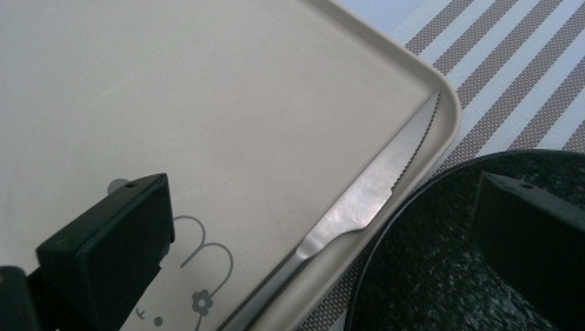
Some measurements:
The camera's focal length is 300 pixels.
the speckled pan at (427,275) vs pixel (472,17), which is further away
pixel (472,17)

